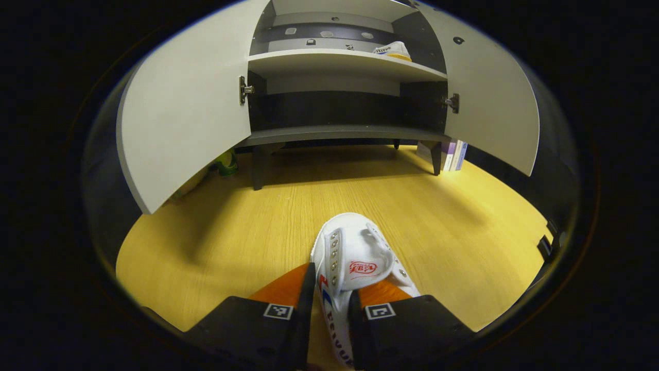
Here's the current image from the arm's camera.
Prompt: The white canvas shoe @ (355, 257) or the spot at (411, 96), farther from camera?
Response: The spot at (411, 96)

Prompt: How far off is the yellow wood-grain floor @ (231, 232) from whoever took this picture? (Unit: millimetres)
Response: 237 millimetres

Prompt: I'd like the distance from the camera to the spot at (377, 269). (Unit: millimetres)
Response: 120 millimetres

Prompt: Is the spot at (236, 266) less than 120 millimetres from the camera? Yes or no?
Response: No

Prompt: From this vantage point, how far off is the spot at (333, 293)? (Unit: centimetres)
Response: 10.4 centimetres

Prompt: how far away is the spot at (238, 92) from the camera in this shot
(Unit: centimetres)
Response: 19.6 centimetres

